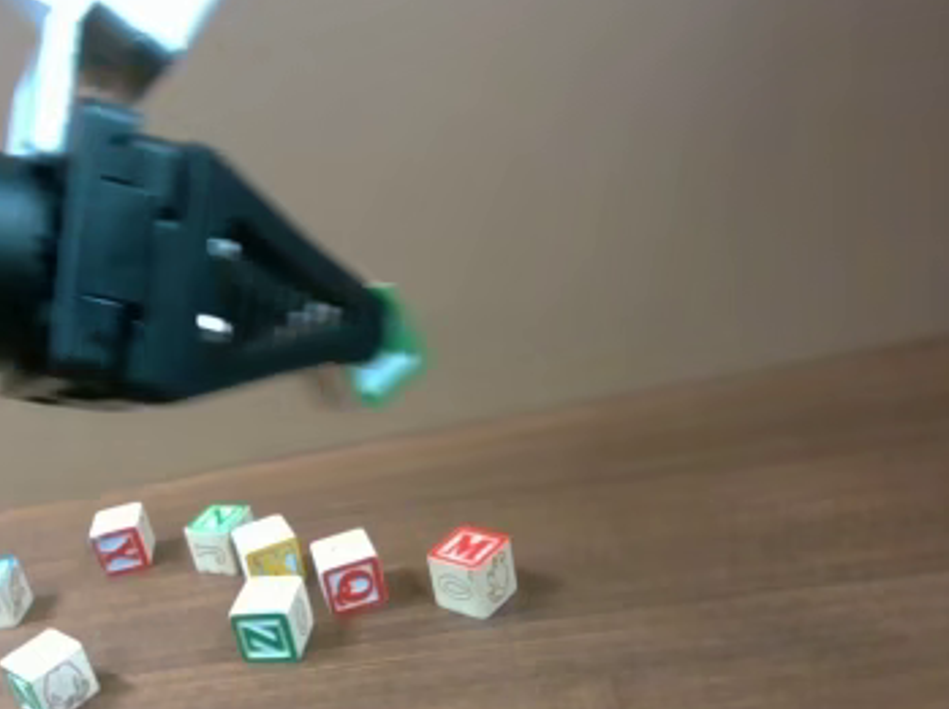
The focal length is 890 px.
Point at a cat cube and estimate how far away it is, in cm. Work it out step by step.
Position in the image: (50, 675)
Edges: (15, 700), (85, 653)
Size in the image = sqrt((85 - 15)^2 + (700 - 653)^2) = 84 px
Actual size: about 3.9 cm
Distance = focal length * actual size / size in the image = 890 * 3.9 / 84 = 41.3 cm
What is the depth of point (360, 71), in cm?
53.7
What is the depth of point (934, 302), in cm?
59.2
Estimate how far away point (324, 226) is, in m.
0.578
